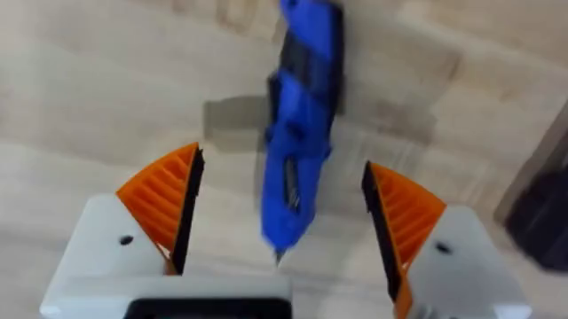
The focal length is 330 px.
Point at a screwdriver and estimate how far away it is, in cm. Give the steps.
Pixel: (297, 133)
Edges: (267, 128), (330, 133)
Span in the image = √((330 - 267)² + (133 - 128)²) = 63 px
Actual span ≈ 4.9 cm
Depth = focal length × actual span / span in the image = 330 × 4.9 / 63 = 25.7 cm
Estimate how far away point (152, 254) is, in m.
0.135
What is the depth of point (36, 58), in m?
0.255
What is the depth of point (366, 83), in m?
0.272
